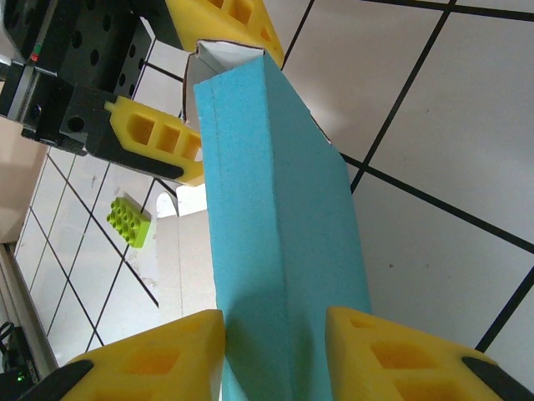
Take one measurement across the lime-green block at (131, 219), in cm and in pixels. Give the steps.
True span ≈ 3.3 cm
Endpoints: (118, 233), (140, 211)
Span in pixels = √((140 − 118)² + (233 − 211)²) = 31 px
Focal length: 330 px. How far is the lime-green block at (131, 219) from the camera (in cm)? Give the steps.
Depth = focal length × true span / span in pixels = 330 × 3.3 / 31 = 35.1 cm
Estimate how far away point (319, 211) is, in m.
0.126
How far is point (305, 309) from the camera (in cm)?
9.4
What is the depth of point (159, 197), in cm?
33.2
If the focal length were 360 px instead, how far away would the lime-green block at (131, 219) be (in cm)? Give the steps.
Depth = focal length × true span / span in pixels = 360 × 3.3 / 31 = 38.3 cm
